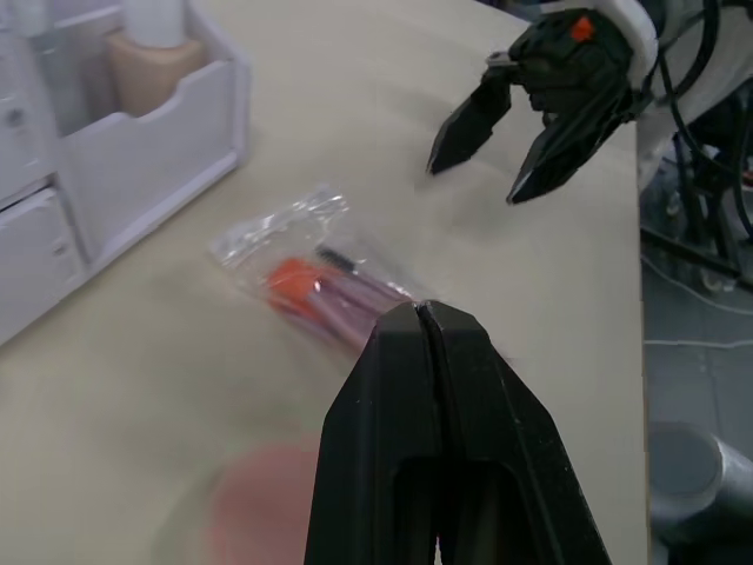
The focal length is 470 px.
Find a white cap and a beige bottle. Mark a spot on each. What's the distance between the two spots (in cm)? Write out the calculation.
White cap: at (155, 22), depth ≈ 20.7 cm
Beige bottle: at (153, 53), depth ≈ 21.3 cm
Offset across the image ≈ 1.2 cm
Depth offset = 21.3 − 20.7 = 0.6 cm
Straight-line distance = √(offset across the image² + depth offset²) = √(1.2² + 0.6²) = 1.3 cm
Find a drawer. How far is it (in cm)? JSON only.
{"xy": [40, 259], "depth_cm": 17.0}
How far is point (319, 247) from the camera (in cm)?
26.9
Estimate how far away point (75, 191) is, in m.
0.17
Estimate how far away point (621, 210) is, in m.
0.37
